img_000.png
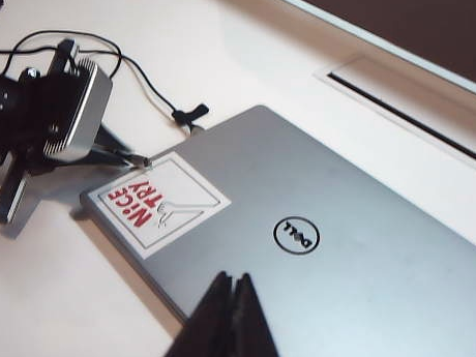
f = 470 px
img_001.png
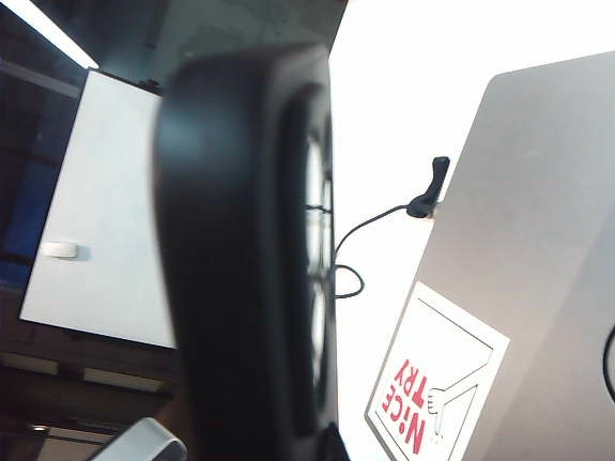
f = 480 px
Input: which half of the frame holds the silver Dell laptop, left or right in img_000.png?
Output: right
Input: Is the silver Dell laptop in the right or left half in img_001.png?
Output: right
